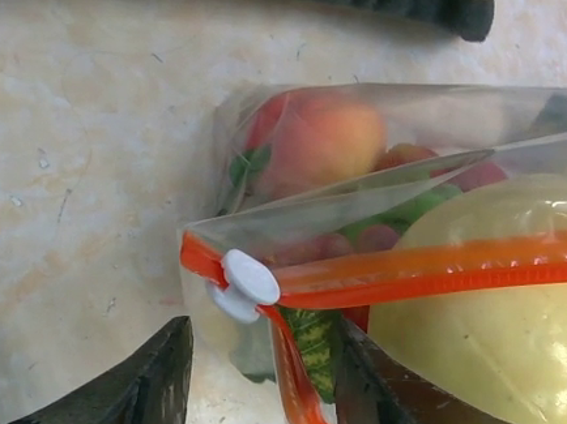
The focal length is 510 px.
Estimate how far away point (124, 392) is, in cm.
9.2
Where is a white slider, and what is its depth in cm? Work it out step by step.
Location: (254, 286)
Edges: (221, 308), (264, 264)
Size in the image = √((264 - 221)² + (308 - 264)²) = 62 px
Actual size ≈ 1.4 cm
Depth = focal length × actual size / size in the image = 510 × 1.4 / 62 = 11.5 cm
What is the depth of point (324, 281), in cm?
11.8
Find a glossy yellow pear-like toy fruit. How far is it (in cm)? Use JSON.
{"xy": [563, 360], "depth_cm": 12.0}
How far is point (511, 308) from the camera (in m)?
0.122
